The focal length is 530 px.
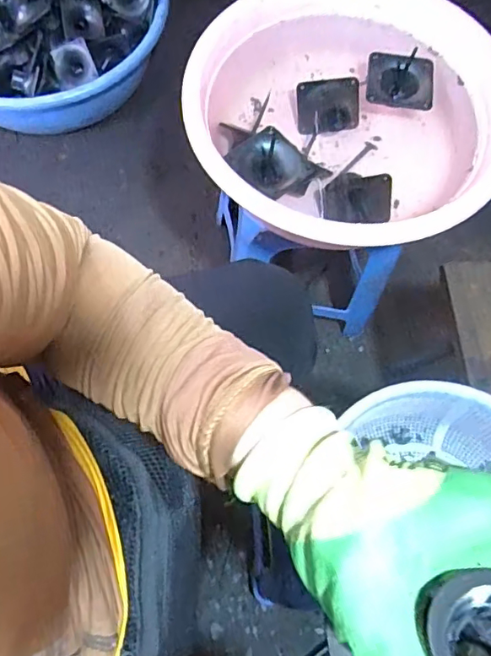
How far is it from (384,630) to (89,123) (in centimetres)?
134.1

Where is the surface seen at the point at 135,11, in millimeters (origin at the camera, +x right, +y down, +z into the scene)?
(-263, -758, 1186)

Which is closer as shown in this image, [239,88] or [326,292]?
[239,88]

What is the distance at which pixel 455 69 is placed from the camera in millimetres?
785

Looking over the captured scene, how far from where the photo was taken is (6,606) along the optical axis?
0.168m

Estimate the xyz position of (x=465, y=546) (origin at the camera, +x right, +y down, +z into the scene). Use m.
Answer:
(0.075, 0.074, 0.195)

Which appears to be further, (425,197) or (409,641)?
(425,197)

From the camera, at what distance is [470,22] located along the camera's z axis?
75.6 cm

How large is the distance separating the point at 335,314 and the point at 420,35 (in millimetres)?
520

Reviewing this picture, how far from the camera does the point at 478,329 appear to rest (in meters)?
0.765

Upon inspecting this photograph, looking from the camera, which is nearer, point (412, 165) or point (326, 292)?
point (412, 165)

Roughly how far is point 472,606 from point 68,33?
4.298 feet

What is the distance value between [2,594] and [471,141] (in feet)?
2.623

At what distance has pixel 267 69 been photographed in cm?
78.0

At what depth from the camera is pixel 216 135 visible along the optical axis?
2.501ft

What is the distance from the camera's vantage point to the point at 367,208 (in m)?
0.756

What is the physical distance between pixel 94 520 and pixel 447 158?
27.21 inches

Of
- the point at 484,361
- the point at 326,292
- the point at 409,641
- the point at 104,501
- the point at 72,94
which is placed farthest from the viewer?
the point at 326,292

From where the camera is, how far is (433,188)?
76.9cm

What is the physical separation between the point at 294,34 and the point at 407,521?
2.546 feet

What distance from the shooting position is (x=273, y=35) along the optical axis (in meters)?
0.771

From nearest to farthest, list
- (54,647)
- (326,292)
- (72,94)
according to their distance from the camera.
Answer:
(54,647) < (72,94) < (326,292)

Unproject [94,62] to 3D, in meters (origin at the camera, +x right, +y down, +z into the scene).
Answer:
(-0.339, -0.600, 1.119)
